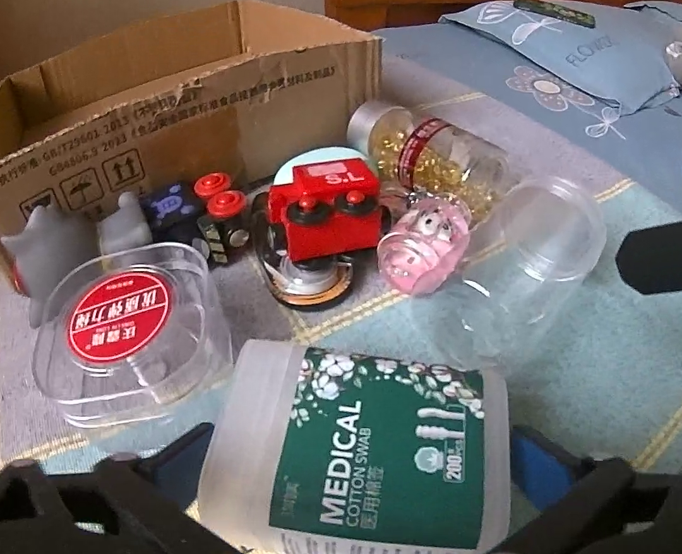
Is the point at (98,515) at a shallower depth than the point at (252,120)?
Options: No | Yes
Answer: Yes
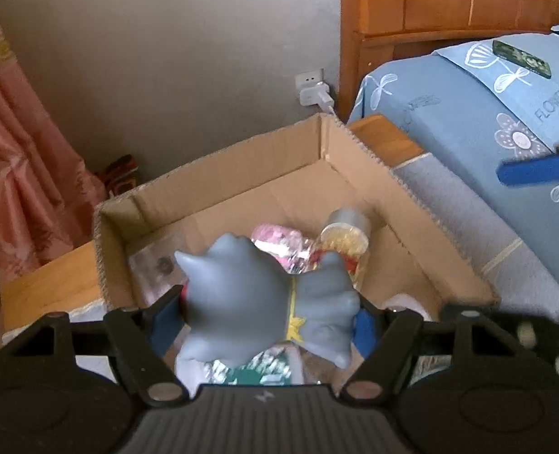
Is the point at (94,300) at a shallower depth than the point at (412,66)?
Options: Yes | No
Answer: Yes
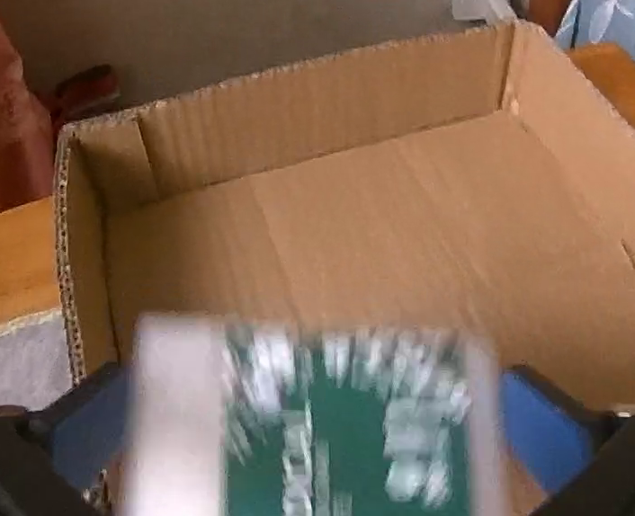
Is the point at (15,384) at a shallower depth than the point at (406,164)?
Options: Yes | No
Answer: Yes
